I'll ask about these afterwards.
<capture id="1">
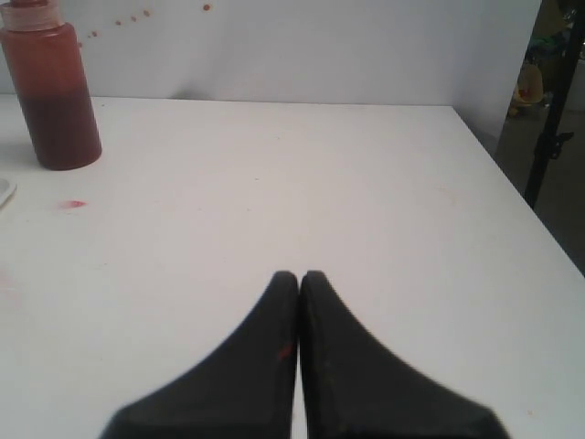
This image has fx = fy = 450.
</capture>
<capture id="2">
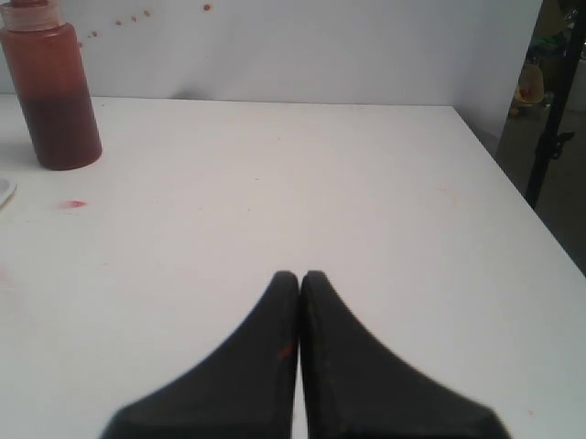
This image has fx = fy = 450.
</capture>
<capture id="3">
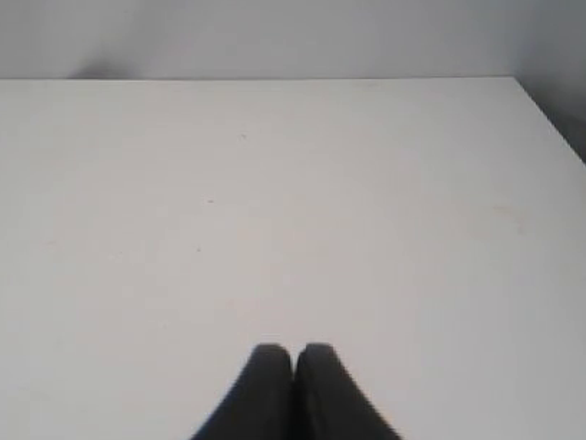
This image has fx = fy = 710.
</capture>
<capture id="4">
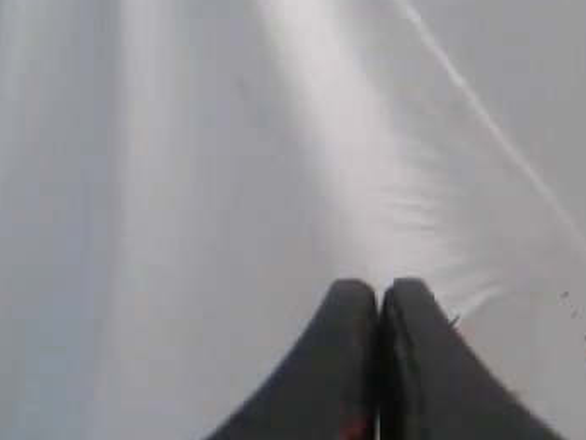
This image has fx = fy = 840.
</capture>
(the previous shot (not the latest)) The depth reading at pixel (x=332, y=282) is 43.1 cm.
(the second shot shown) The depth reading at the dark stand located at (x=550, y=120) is 72.7 cm.
